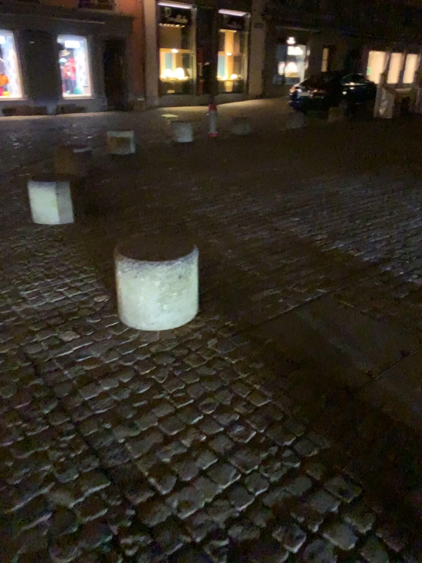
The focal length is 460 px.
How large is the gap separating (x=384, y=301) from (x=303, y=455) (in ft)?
4.85

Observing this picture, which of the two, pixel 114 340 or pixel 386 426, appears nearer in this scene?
pixel 386 426

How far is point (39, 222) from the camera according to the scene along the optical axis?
4.33 meters

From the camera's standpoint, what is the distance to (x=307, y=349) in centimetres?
245

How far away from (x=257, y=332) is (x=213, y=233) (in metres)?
1.67

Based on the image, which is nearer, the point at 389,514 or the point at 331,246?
the point at 389,514

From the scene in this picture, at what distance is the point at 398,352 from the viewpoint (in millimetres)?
2422

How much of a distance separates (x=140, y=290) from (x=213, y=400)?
0.75 meters

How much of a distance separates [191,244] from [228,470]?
2.30 meters

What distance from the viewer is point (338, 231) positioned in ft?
13.7

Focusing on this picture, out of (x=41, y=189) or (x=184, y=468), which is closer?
(x=184, y=468)

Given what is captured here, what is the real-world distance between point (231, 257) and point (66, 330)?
56.7 inches

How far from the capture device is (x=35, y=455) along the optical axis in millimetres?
1765

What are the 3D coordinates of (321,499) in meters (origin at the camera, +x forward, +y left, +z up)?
(1.59, -0.38, -0.77)

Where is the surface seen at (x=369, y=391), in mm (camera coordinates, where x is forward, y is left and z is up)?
(2119, -730, -532)

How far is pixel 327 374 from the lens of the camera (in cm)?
225

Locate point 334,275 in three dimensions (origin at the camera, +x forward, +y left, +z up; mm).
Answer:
(3303, -887, 3)

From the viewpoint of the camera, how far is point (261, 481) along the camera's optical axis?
1.67m

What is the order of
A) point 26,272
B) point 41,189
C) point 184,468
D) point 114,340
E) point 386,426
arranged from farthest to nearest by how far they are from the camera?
point 41,189 → point 26,272 → point 114,340 → point 386,426 → point 184,468

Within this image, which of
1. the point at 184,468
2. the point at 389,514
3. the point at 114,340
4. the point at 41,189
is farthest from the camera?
the point at 41,189

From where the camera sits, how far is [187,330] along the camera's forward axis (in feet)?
8.59

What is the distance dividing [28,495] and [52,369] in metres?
0.76

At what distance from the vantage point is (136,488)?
1644 millimetres
